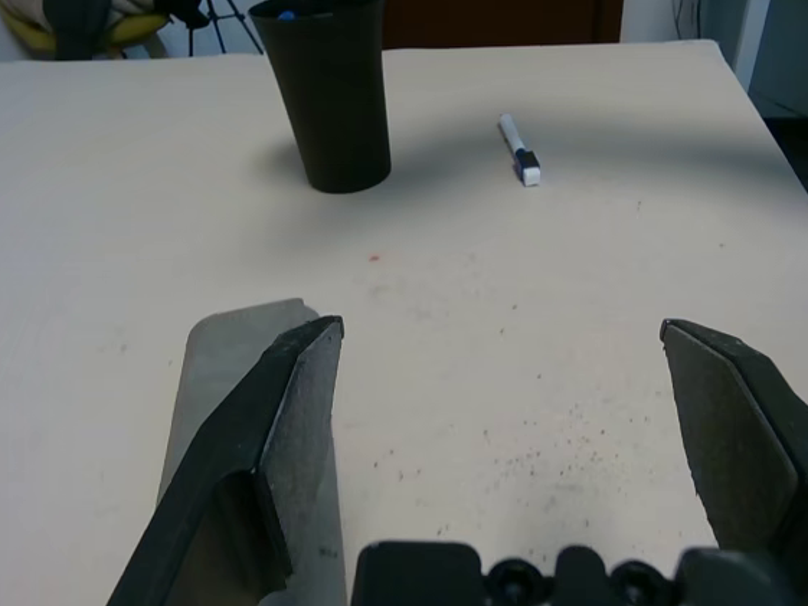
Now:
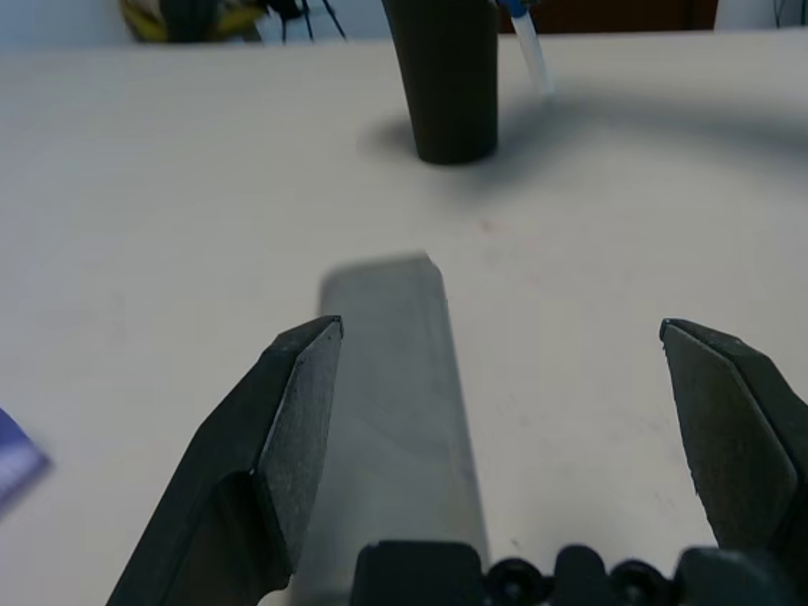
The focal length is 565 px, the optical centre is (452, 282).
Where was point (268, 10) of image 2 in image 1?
[172, 18]
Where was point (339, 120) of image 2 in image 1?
[229, 144]
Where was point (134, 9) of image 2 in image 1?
[17, 17]
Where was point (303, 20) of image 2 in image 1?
[212, 29]
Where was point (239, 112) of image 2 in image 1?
[122, 138]
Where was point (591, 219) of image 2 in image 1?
[483, 246]
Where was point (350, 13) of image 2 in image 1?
hidden
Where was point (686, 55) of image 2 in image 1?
[582, 67]
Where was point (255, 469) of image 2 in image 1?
on the gripper
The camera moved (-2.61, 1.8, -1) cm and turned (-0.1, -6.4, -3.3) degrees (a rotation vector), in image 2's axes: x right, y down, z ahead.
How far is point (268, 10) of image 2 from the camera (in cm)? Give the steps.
Match in image 1: (172, 18)
Lens distortion: small
Without the rotation = (172, 18) rotated by (0.1, 6.4, 3.3) degrees = (261, 16)
Shift in x = 261 - 268 = -7 px, too small to triangulate
Depth by eye ≈ 154.0 cm
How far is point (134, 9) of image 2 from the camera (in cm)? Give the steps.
Match in image 1: (17, 17)
Lens distortion: too large to triangulate
Depth by eye ≈ 143.0 cm
